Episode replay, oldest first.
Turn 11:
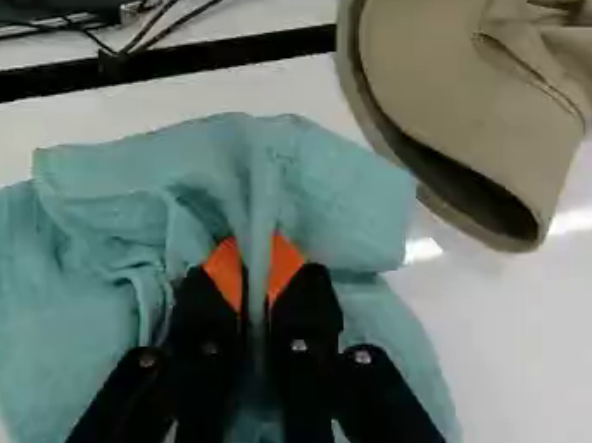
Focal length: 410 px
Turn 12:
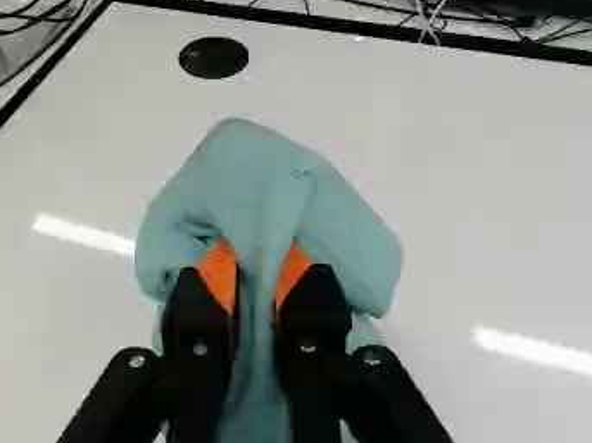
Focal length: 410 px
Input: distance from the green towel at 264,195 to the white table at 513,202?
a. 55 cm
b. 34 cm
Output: b.
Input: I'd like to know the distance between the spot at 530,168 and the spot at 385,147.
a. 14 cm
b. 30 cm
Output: a.
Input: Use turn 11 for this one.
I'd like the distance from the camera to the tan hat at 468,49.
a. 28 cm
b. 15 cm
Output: a.
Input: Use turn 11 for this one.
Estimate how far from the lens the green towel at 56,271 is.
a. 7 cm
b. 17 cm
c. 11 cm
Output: b.
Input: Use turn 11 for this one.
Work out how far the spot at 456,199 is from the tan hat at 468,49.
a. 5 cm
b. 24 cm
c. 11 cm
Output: c.
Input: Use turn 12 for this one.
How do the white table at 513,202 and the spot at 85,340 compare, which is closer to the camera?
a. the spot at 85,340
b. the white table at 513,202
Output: a.
